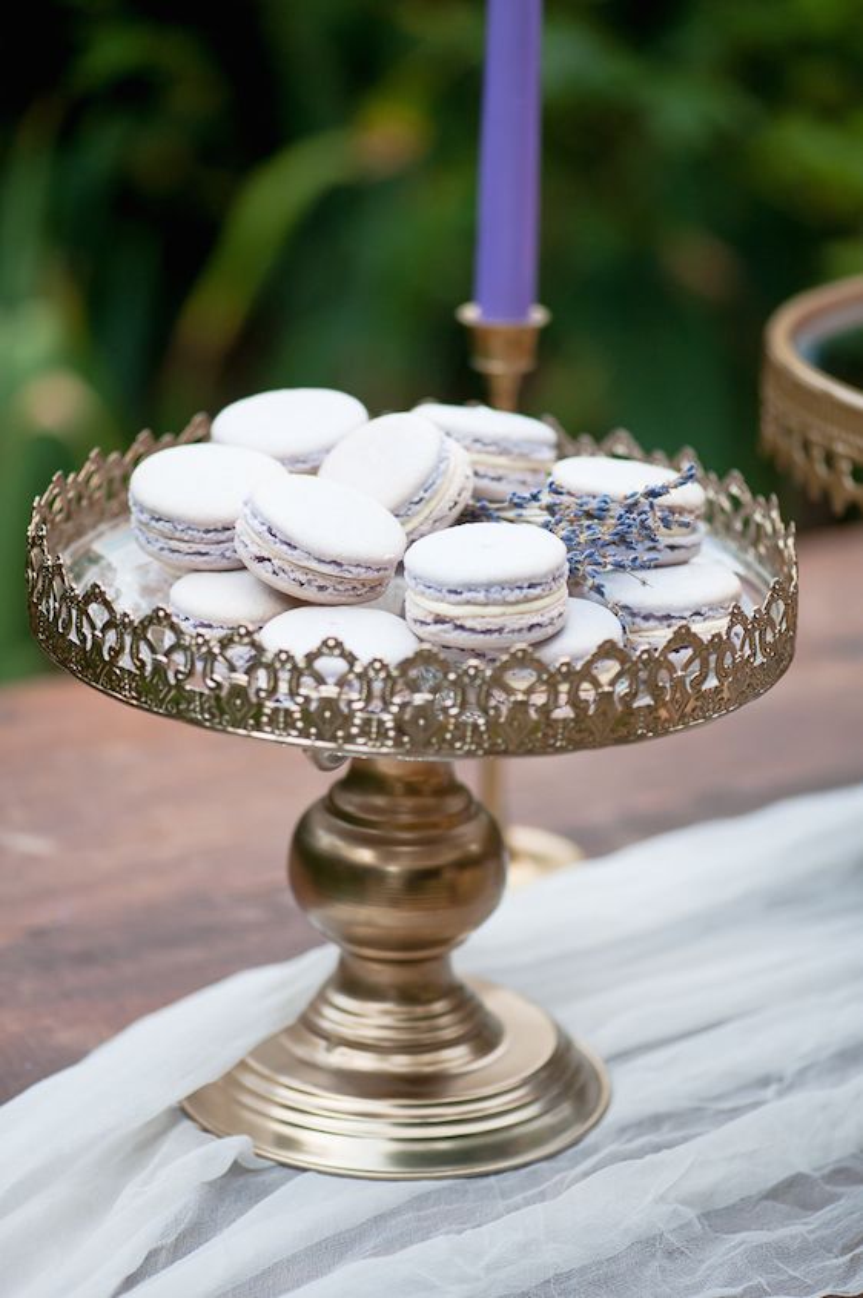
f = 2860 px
Input: I'm curious how long the gold decorative tray seen at (415, 693) is. Measure in mm. Just the number.
Output: 205
Input: How wide do my fingers need to spread to hold the dried lavender sprig seen at (596, 524)? Measure in mm. Just the number.
Output: 27
Input: Please, the length of the macaron shell seen at (484, 558)? Measure in mm. Just the number.
Output: 44
